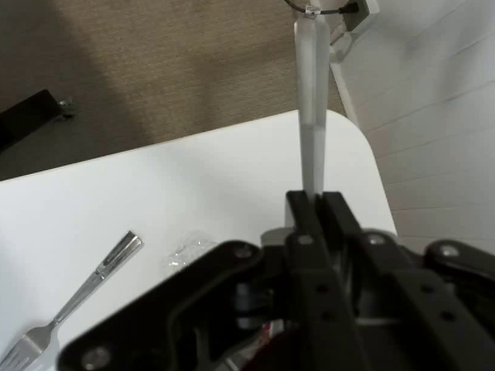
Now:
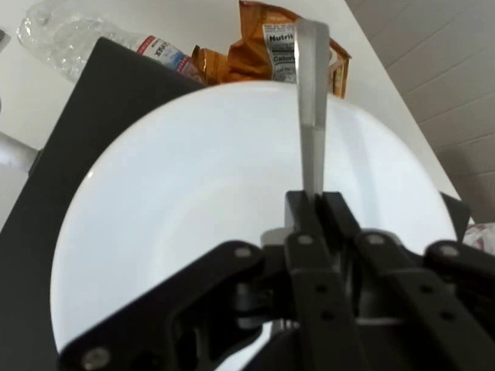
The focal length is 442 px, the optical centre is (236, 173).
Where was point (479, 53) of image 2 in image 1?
[494, 240]
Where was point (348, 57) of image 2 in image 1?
hidden
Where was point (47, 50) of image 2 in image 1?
[169, 263]
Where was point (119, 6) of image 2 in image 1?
[230, 232]
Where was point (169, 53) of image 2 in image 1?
hidden
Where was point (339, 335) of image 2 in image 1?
on the gripper
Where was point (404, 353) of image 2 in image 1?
on the gripper
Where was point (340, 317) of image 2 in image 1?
on the gripper
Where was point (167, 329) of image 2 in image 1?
on the gripper
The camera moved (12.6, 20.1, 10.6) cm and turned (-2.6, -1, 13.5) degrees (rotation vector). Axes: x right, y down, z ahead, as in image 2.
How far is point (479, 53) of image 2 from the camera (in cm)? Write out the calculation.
Same point in image 1: (494, 240)
Lens distortion: small
Without the rotation = (494, 240) rotated by (2.6, 1, -13.5) degrees = (510, 157)
Parallax in y = 157 - 53 = 104 px
Pixels from centre = 157 - 173 = -16 px
Depth = (focal length * move down - pixels from centre * move ahead) / parallax = (442 * 20.1 - (-16) * 10.6) / 104 = (8884.2 - (-169.6)) / 104 = 9053.8 / 104 = 87.1 cm
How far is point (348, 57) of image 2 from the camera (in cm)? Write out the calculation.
Same point in image 1: hidden, so can't triangulate
Estimated depth: about 40.5 cm
